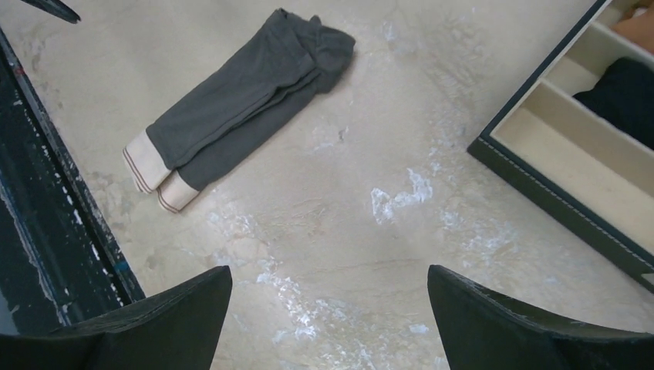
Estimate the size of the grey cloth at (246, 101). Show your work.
Physical size: about 20.1 cm
Edge pixels: (172, 169), (328, 27)
Size in the image = sqrt((328 - 172)^2 + (169 - 27)^2) = 211 px
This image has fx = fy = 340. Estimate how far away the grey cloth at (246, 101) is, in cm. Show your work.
Distance = focal length * physical size / size in the image = 340 * 20.1 / 211 = 32.4 cm
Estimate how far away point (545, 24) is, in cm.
31.0
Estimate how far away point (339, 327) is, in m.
0.303
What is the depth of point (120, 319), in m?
0.080
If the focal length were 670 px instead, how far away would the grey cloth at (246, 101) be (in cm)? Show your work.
Distance = focal length * physical size / size in the image = 670 * 20.1 / 211 = 63.8 cm
